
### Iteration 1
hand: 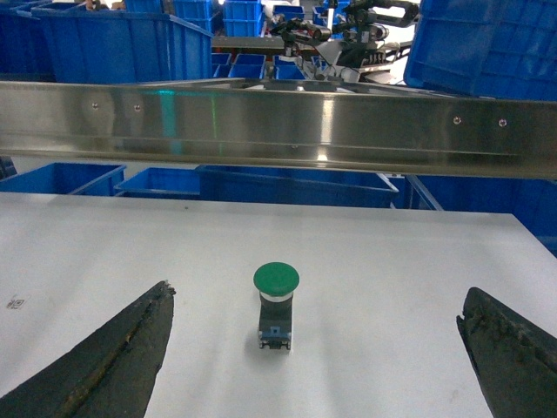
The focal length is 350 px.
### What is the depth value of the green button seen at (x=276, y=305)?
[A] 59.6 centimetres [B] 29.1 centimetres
B


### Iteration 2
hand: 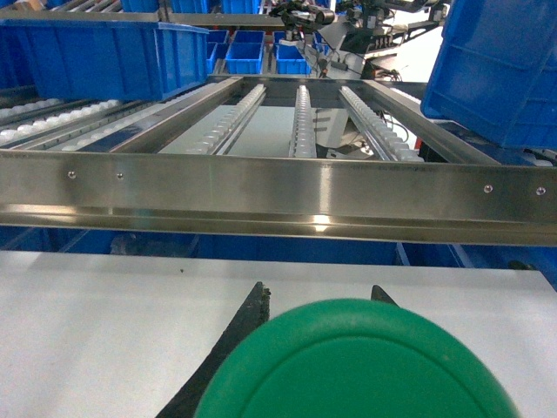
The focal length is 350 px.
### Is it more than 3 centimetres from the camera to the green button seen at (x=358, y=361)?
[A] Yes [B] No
A

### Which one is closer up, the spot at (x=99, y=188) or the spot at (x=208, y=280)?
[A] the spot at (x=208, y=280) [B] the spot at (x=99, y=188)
B


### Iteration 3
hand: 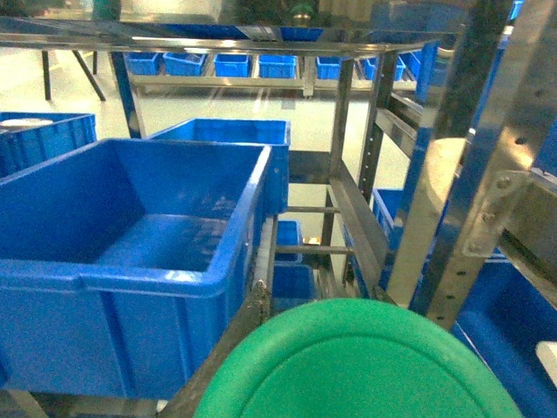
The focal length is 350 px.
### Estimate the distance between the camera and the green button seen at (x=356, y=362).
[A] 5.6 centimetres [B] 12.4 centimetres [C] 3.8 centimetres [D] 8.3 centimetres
D

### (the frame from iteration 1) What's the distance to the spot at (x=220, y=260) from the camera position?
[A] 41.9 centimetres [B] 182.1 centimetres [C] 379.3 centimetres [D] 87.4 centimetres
A


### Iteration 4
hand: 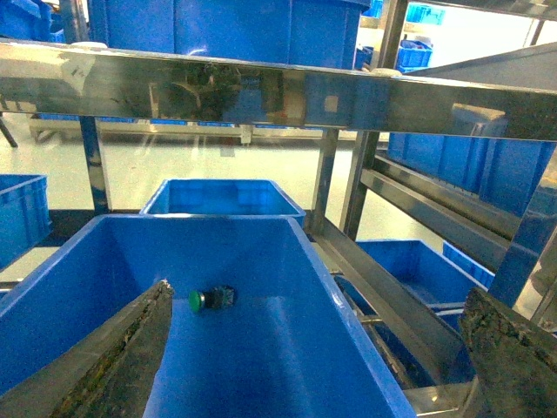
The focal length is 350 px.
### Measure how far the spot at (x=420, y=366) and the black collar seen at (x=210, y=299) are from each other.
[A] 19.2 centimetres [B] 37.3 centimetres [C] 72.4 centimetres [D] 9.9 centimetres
B

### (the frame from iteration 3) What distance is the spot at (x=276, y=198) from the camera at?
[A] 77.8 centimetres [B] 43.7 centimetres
A

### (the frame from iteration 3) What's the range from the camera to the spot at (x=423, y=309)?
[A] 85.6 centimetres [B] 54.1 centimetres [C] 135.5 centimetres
B

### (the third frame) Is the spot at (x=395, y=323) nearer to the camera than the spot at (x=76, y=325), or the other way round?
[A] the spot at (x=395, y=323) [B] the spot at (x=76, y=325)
A

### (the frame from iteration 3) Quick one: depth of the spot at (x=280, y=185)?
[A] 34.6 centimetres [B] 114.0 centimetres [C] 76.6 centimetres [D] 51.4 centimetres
C

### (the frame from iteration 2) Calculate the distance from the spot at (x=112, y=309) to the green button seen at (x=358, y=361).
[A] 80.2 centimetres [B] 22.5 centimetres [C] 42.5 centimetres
C

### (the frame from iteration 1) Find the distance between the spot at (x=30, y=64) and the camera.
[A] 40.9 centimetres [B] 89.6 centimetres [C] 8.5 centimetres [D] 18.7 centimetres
B

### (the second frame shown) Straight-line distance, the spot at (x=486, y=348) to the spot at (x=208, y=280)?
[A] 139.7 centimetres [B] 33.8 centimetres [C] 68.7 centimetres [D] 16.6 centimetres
B

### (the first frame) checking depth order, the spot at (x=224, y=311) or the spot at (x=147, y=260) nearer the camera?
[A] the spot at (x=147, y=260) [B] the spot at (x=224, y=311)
B

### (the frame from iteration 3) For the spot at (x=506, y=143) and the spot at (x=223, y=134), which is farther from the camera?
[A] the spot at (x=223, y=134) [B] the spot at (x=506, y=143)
A

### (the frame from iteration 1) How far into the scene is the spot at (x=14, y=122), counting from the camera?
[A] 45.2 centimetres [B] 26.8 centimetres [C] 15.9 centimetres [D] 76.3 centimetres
A

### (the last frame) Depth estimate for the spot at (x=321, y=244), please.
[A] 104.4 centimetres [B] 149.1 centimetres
A

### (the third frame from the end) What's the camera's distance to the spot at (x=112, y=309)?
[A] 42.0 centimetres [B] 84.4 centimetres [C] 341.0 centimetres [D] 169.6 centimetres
A

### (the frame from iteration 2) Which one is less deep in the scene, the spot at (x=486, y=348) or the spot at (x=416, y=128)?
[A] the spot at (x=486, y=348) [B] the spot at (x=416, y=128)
A

